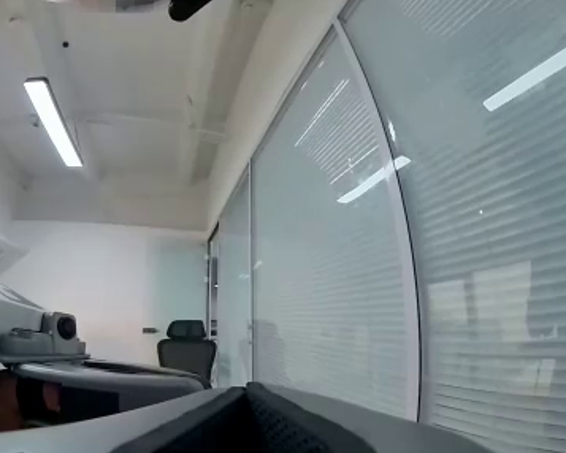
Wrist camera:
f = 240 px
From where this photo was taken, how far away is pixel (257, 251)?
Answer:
Approx. 58.6 in
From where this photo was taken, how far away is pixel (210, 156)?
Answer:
Approx. 133.0 in
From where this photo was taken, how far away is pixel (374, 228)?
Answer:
Approx. 25.8 in
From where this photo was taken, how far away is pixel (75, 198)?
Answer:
Approx. 111.0 in
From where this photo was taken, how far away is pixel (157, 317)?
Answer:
Approx. 109.1 in
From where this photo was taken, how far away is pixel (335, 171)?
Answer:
Approx. 33.9 in
